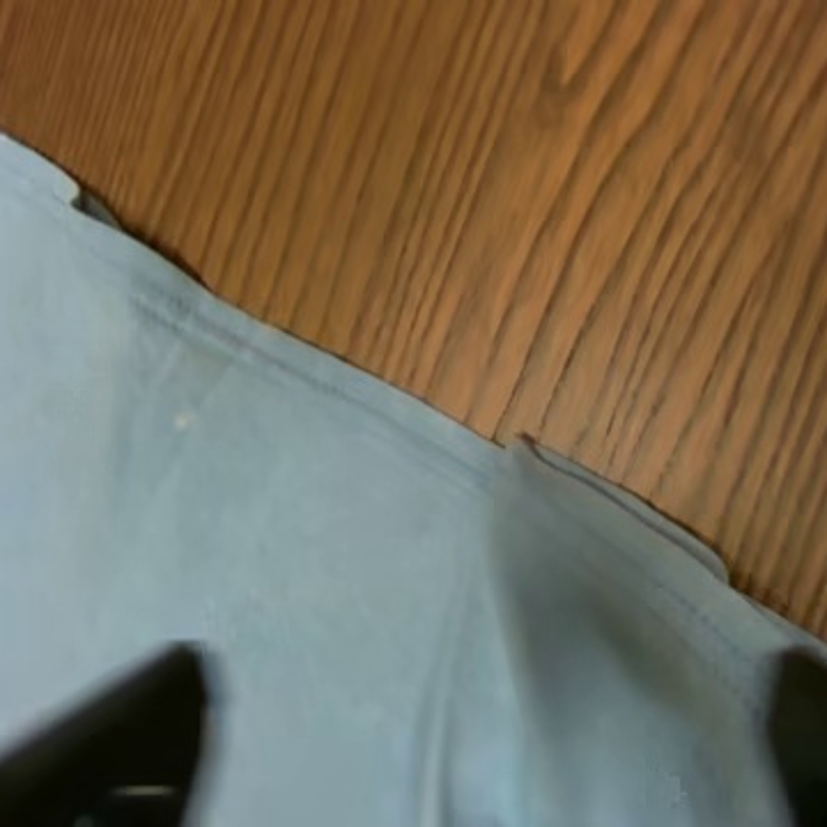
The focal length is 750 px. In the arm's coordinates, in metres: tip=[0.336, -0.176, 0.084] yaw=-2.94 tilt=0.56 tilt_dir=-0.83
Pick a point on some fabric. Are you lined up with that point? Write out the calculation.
Fabric: pixel (129, 481)
Going straight down, the gripper lands at: (606, 569)
Offset right in the image ≈ -0.150 m
Offset up in the image ≈ 0.018 m
Image right, in the arm's axes = (cos(yaw), sin(yaw)) = (cos(-2.94), sin(-2.94)) = (-0.980, -0.200)
Image up, in the arm's axes = (-sin(yaw), cos(yaw)) = (0.200, -0.980)
Move = offset right * image right + offset up * image up = -0.150 * (-0.980, -0.200) + 0.018 * (0.200, -0.980) = (0.151, 0.012) m
Target = tip + move = (0.336, -0.176) + (0.151, 0.012) = (0.487, -0.164) m
Length of the move = sqrt(0.151^2 + 0.012^2) = 0.151 m
Lined up (within 0.02 m)? 0.151 >= 0.02, so no
